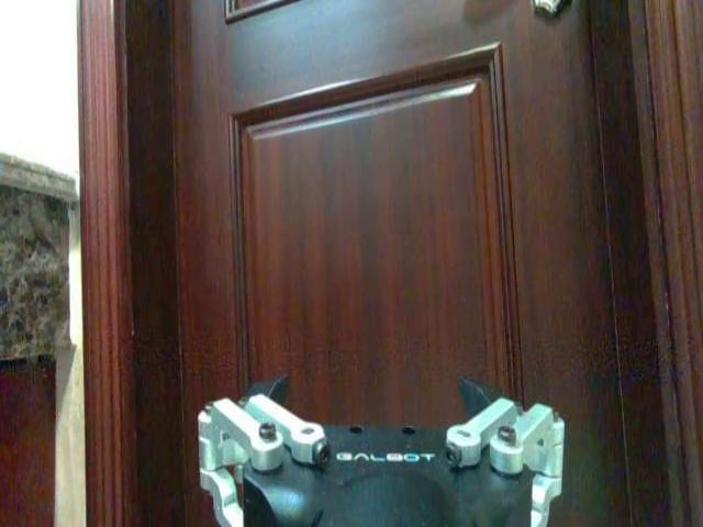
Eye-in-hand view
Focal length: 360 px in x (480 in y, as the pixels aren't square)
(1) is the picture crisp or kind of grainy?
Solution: kind of grainy and soft
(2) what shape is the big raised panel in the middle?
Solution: roughly a rectangle
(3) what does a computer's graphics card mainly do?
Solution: it mainly handles drawing the images that show up on the screen.
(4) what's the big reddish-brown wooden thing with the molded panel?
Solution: it's a wooden door.
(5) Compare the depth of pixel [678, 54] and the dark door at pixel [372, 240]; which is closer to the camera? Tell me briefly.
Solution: The nearer one is pixel [678, 54].
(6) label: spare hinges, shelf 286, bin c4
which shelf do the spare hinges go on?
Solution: they go on shelf 286.
